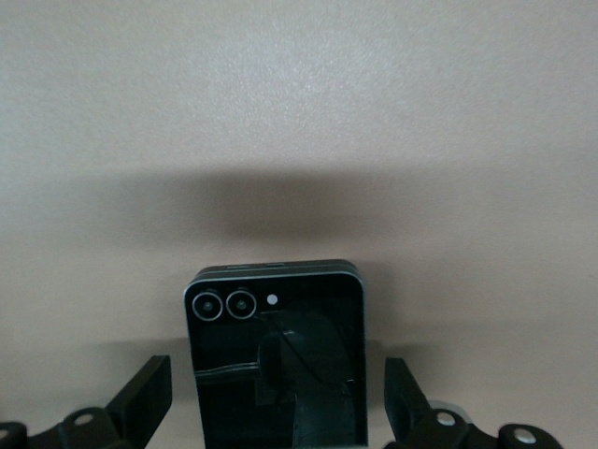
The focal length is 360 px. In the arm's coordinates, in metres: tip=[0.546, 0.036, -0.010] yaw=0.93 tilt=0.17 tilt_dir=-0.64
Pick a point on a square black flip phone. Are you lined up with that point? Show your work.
Square black flip phone: at (276, 352)
Spot straight below the gripper: (279, 365)
Offset right in the picture ≈ 0.001 m
Offset up in the picture ≈ 0.018 m
Picture right, in the arm's axes = (cos(yaw), sin(yaw)) = (cos(0.93), sin(0.93)) = (0.598, 0.802)
Picture up, in the arm's axes = (-sin(yaw), cos(yaw)) = (-0.802, 0.598)
Move = offset right × picture right + offset up × picture up = 0.001 × (0.598, 0.802) + 0.018 × (-0.802, 0.598) = (-0.014, 0.012) m
New position = tip + move = (0.546, 0.036) + (-0.014, 0.012) = (0.532, 0.048) m
Distance to move = √((-0.014)² + 0.012²) = 0.018 m
Lined up (within 0.02 m)? 0.018 < 0.02, so yes
